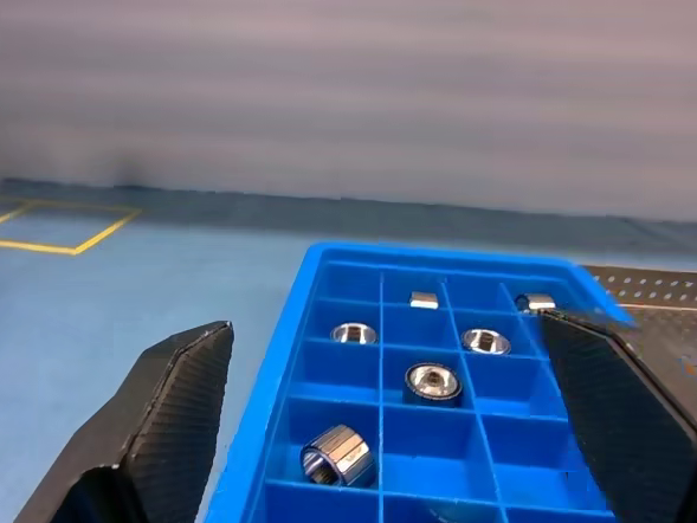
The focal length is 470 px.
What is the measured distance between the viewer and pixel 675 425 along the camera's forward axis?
62 millimetres

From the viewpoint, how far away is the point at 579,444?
0.087 meters

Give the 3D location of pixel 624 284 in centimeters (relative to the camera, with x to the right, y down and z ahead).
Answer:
(26.6, 2.3, 44.9)

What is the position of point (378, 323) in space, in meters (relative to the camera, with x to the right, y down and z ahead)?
(0.021, 0.045, 0.334)

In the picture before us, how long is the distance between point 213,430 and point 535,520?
168mm

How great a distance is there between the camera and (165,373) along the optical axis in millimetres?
72

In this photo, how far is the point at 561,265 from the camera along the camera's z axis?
1.233ft

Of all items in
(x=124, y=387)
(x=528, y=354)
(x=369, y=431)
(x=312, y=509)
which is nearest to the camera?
(x=124, y=387)

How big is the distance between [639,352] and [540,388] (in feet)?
0.777

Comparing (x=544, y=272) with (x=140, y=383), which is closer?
(x=140, y=383)

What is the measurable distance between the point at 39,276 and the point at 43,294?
1.60 inches

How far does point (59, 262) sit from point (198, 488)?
47.3cm

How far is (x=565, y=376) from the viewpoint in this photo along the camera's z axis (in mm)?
93

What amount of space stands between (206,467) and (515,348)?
284 mm

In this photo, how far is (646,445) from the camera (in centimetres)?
6.7

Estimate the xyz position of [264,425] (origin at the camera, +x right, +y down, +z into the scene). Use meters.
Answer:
(-0.037, 0.073, 0.205)

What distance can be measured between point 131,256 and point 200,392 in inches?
17.70

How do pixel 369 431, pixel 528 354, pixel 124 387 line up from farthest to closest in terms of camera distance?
1. pixel 528 354
2. pixel 369 431
3. pixel 124 387

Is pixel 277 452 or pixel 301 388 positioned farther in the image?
pixel 301 388

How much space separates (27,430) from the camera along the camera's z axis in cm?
27.1

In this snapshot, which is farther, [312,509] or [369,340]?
[369,340]

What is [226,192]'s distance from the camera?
0.697 m

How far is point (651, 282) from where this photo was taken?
45.1cm
